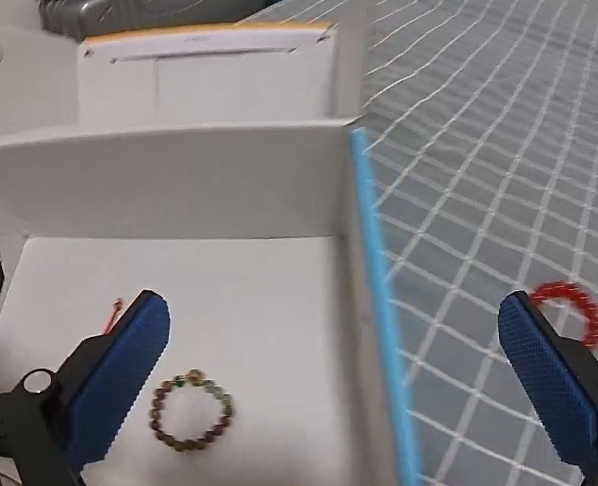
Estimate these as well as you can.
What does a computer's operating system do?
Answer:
It manages the computer's hardware and lets other programs run on it.
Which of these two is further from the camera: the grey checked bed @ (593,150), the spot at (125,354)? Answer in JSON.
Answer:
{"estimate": "grey checked bed @ (593,150)"}
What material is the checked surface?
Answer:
Fabric
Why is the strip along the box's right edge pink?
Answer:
The strip along the box's right edge is blue, not pink.
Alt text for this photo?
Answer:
A gripper reaches over an open white box holding a beaded bracelet, with a red one outside on grey checked cloth.
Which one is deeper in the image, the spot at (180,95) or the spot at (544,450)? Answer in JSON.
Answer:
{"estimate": "spot at (180,95)"}
